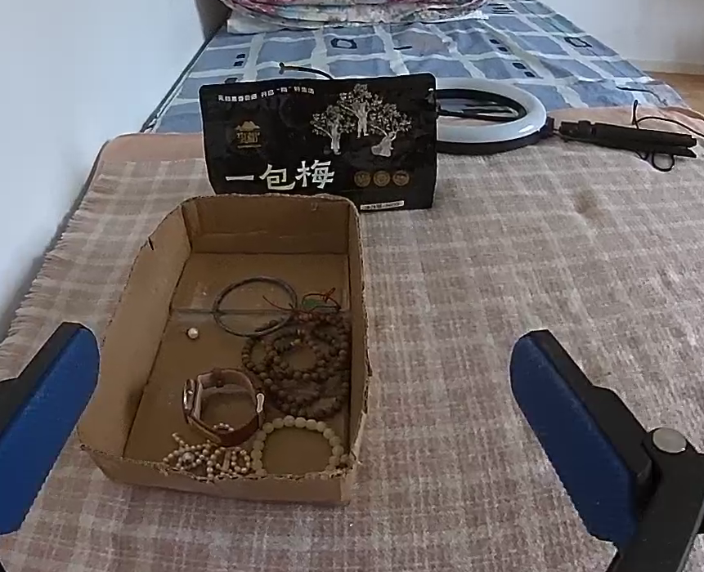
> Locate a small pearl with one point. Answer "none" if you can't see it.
<192, 332>
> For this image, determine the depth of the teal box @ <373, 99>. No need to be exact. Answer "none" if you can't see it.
none
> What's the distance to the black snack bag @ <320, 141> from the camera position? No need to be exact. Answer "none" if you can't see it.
By my estimate, the black snack bag @ <320, 141> is 49 cm from the camera.
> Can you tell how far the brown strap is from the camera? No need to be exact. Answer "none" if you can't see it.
Measured from the camera, the brown strap is 36 cm away.
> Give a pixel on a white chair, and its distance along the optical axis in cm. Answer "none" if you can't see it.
none
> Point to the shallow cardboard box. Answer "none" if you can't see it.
<275, 216>
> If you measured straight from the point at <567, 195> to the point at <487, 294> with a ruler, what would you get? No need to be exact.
The Euclidean distance from the point at <567, 195> to the point at <487, 294> measures 20 cm.
